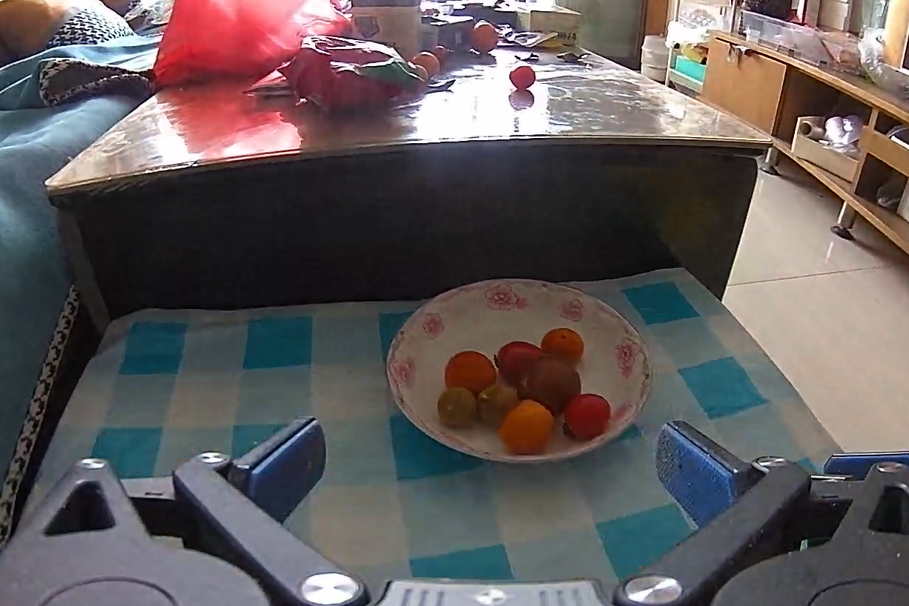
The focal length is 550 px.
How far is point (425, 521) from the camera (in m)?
0.31
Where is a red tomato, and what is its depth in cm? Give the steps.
Location: (587, 415)
Endpoints: (563, 417), (611, 417)
Size in the image = 611 - 563 = 48 px
Physical size ~ 3.0 cm
Distance from the camera = focal length * physical size / size in the image = 550 * 3.0 / 48 = 34.4 cm
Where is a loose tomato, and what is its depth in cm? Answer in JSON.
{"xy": [520, 77], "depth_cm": 54.1}
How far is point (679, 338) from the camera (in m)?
0.44
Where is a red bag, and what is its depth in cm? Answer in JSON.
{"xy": [233, 12], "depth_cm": 57.9}
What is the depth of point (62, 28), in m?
0.84
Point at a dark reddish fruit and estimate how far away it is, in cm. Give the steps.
Location: (552, 383)
Endpoints: (530, 369), (572, 399)
Size in the image = sqrt((572 - 530)**2 + (399 - 369)**2) = 52 px
Physical size ~ 3.3 cm
Distance from the camera = focal length * physical size / size in the image = 550 * 3.3 / 52 = 34.9 cm
